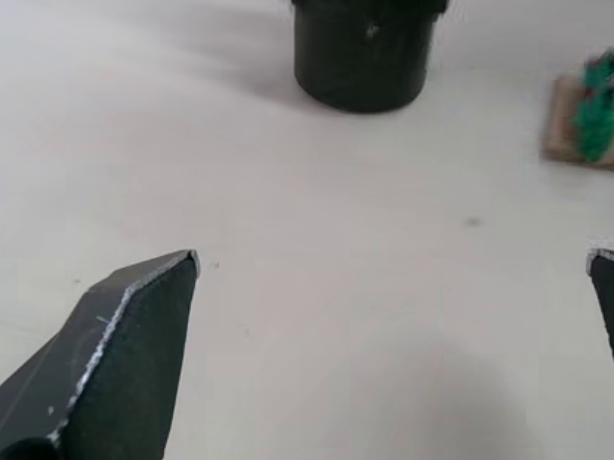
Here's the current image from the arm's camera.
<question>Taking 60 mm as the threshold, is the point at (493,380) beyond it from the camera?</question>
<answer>Yes.</answer>
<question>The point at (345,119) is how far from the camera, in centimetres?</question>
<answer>20.1</answer>
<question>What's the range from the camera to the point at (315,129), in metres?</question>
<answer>0.197</answer>
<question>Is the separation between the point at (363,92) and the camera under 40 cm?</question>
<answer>Yes.</answer>
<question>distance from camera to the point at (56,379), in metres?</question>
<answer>0.064</answer>
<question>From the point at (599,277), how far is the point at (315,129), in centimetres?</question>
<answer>12.0</answer>
